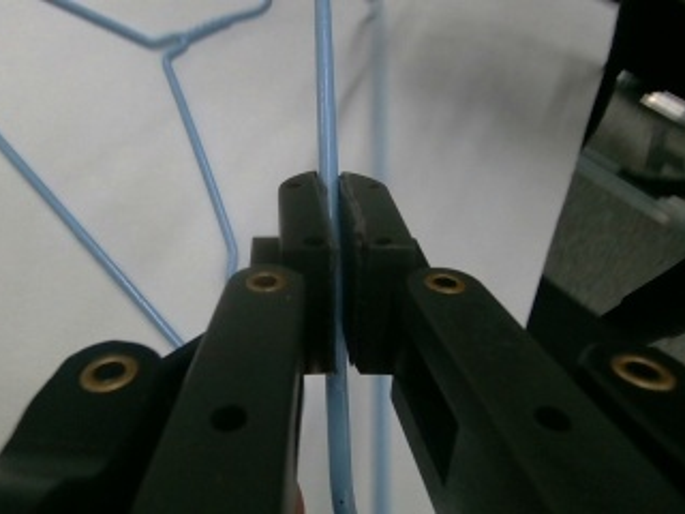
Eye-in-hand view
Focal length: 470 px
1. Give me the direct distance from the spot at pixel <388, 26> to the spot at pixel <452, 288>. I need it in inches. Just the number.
11.7
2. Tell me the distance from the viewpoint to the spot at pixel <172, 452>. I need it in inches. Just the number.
1.9
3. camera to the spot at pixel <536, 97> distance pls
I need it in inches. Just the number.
13.5
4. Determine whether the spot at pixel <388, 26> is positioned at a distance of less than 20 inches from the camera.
yes
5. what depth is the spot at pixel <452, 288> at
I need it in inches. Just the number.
3.3
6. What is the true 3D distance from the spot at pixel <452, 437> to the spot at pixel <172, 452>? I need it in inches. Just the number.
1.7
